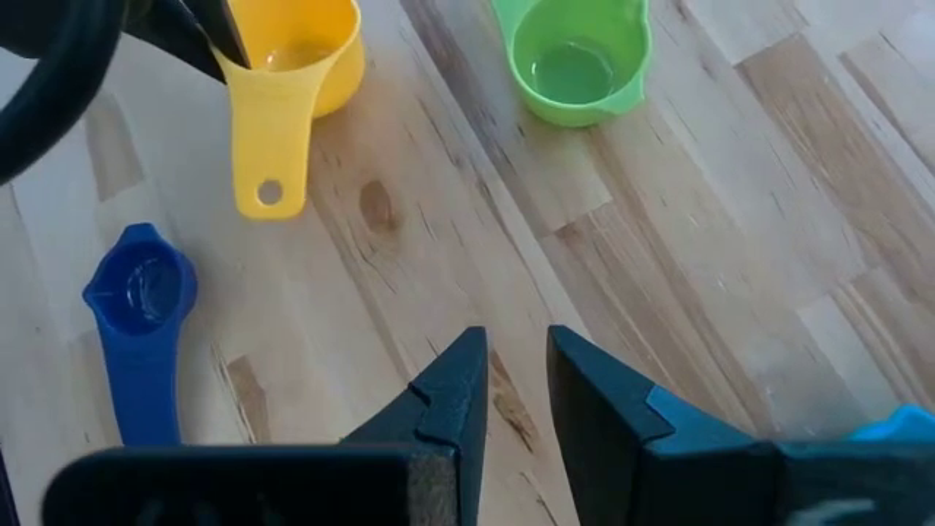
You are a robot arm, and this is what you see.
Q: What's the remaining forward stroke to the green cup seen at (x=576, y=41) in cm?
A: about 18.1 centimetres
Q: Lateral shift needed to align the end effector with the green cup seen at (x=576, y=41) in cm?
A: 4.2 centimetres right
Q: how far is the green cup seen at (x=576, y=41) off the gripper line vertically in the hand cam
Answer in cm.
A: 7.8 centimetres up
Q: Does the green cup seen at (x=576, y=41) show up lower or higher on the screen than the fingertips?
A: higher
